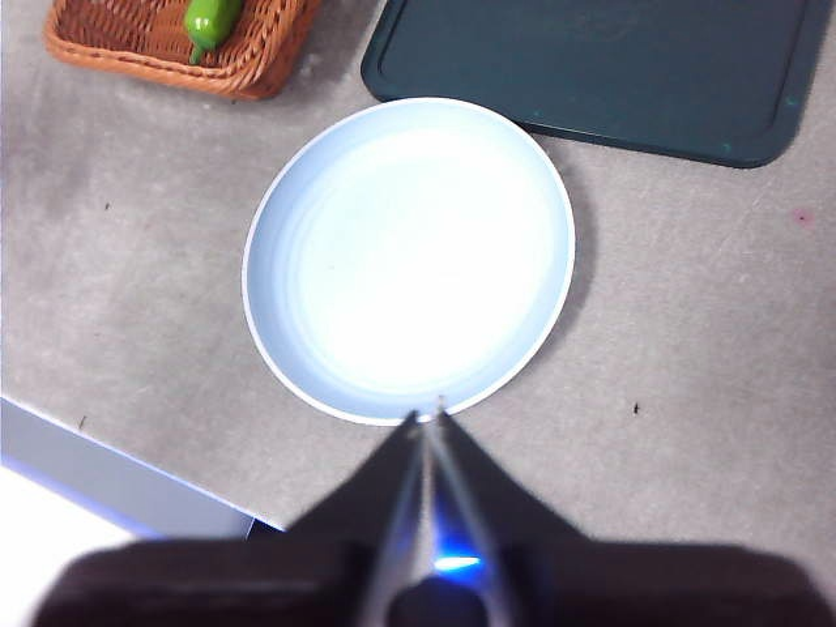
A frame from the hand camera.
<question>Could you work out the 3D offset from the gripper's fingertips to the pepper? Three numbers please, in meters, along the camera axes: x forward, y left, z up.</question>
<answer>0.281, 0.149, 0.229</answer>
